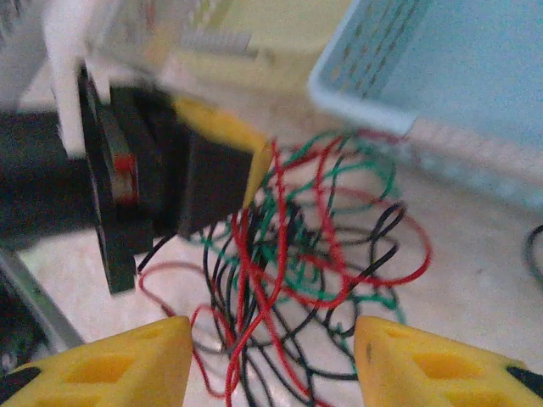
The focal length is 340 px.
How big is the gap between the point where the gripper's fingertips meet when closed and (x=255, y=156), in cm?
9.2

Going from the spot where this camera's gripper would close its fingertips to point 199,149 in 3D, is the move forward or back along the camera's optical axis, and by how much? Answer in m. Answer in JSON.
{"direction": "forward", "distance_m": 0.048}

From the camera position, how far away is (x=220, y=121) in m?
0.17

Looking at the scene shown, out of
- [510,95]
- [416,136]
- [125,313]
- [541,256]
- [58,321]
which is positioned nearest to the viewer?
[416,136]

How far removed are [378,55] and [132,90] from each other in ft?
0.55

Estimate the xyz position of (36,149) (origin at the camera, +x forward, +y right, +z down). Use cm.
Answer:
(12.1, -8.6, -2.1)

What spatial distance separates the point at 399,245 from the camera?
219 mm

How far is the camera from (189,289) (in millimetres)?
278

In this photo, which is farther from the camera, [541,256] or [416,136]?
[541,256]

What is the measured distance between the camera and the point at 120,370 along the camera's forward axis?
7.1 centimetres

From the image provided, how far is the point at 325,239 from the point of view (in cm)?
23.8

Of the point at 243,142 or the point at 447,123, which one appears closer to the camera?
the point at 243,142

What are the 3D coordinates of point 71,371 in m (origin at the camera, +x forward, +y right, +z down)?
(0.063, -0.038, 0.031)

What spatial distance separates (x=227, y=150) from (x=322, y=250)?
0.388ft

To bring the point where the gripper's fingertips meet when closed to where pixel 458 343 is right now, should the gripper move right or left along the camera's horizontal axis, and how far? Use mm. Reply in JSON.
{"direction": "right", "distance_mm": 40}

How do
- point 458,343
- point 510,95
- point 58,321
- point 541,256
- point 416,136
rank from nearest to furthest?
point 458,343, point 416,136, point 541,256, point 510,95, point 58,321

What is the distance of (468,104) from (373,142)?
0.226ft

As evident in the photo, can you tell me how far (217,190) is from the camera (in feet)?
0.53

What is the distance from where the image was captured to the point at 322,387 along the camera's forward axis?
21.2 cm

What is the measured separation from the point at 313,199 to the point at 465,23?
17.1 centimetres

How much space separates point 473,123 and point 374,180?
0.07m

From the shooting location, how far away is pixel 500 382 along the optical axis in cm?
5.9

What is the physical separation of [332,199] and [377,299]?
0.08 metres

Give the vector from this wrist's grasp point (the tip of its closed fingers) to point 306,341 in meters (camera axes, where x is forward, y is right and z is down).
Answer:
(0.133, 0.023, 0.056)

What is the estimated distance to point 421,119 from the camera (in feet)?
0.50

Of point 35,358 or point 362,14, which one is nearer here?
point 362,14

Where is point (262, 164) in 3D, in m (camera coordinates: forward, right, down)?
(0.170, -0.005, -0.021)
